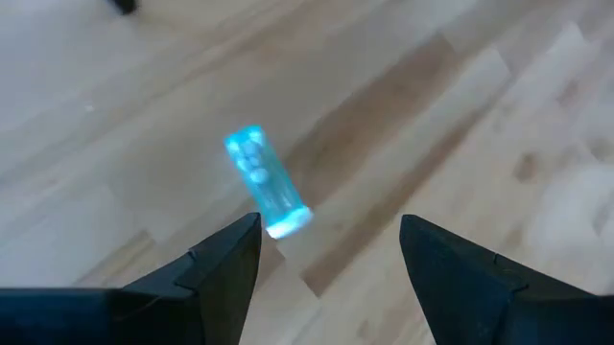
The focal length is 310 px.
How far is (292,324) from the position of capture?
0.194 meters

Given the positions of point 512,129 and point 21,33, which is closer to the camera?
point 21,33

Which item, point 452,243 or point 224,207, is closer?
point 452,243

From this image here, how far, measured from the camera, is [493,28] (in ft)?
0.989

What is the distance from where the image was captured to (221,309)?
2.64 inches

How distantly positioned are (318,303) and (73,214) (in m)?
0.150

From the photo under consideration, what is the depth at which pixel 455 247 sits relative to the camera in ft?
0.258

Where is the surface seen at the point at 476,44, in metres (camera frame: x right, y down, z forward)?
(0.157, -0.122, 0.288)

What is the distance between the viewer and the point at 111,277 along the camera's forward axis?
0.162 m

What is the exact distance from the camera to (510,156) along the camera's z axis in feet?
0.942

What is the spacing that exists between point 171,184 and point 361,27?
0.181 metres

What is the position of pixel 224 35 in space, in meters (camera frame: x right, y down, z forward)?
(-0.054, -0.090, 0.200)

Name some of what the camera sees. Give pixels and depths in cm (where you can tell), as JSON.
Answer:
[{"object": "small clear bottle", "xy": [264, 182]}, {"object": "wooden tabletop", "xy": [460, 114], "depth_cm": 26.9}]

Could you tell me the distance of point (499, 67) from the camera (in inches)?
11.70

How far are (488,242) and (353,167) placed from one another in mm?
143

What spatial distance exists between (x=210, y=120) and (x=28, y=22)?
0.103m

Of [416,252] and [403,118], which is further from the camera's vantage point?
[403,118]

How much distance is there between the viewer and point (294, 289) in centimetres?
19.7
